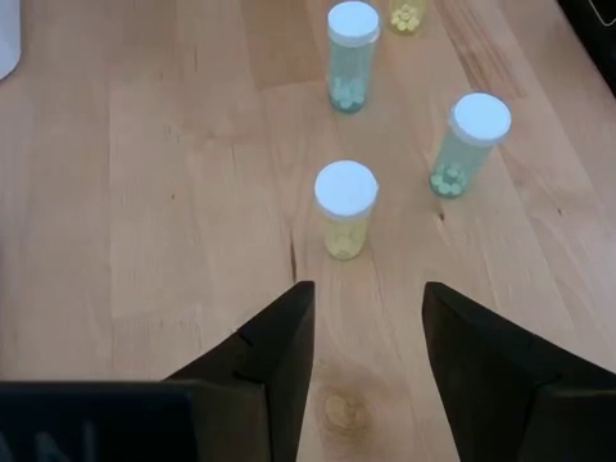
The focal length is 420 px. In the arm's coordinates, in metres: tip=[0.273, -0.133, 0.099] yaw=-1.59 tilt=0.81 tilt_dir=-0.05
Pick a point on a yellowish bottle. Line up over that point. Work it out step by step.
Yellowish bottle: pixel (347, 209)
Spot straight below the gripper: (344, 372)
Error right in the image ≈ -0.002 m
Error up in the image ≈ 0.057 m
Image right, in the arm's axes = (cos(yaw), sin(yaw)) = (cos(-1.59), sin(-1.59)) = (-0.019, -1.000)
Image up, in the arm's axes = (-sin(yaw), cos(yaw)) = (1.000, -0.019)
Move = error right × image right + error up × image up = -0.002 × (-0.019, -1.000) + 0.057 × (1.000, -0.019) = (0.057, 0.001) m
Target = tip + move = (0.273, -0.133) + (0.057, 0.001) = (0.330, -0.132) m
Distance to move = √(0.057² + 0.001²) = 0.057 m
Lined up before moving (within 0.02 m)? 0.057 ≥ 0.02, so no
